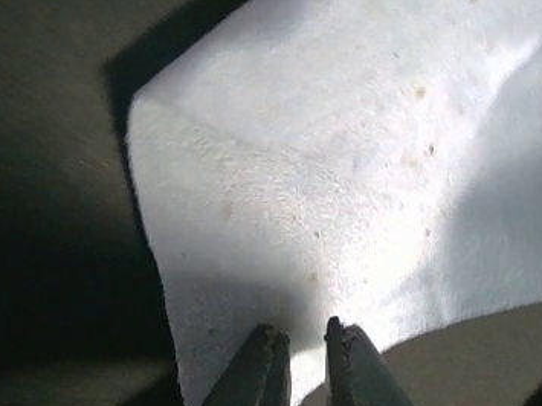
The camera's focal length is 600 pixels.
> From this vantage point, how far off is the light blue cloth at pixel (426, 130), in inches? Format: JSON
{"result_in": 4.3}
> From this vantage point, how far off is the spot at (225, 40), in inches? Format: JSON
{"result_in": 3.1}
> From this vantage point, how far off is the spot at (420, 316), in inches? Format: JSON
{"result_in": 5.0}
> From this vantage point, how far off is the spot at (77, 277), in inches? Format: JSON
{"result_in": 3.0}
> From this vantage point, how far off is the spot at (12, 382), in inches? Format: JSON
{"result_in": 3.0}
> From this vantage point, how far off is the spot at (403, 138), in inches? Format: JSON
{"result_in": 4.2}
